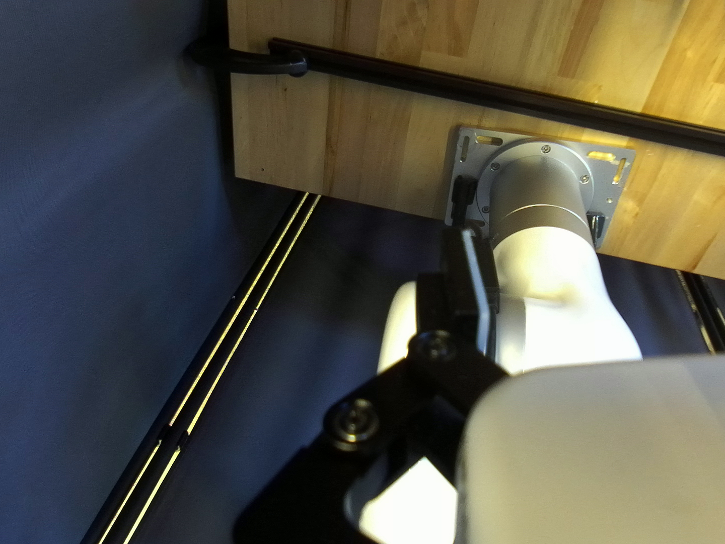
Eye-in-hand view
Between the point at column 17, row 157 and the point at column 511, row 256, the nearer to the camera turns out to be the point at column 17, row 157.
Between the point at column 180, row 146 and the point at column 582, row 240, the nearer to the camera turns out to be the point at column 582, row 240.
Between the point at column 240, row 377 and the point at column 625, row 223, the nearer to the camera turns out to be the point at column 625, row 223.
From the viewpoint of this photo, the point at column 404, row 192 is 0.61 m away.
Taking depth into account, the point at column 582, row 240 and the point at column 511, row 256 are 0.06 m apart.
The estimated distance from the point at column 404, row 192 to the point at column 625, row 223 is 0.25 m.
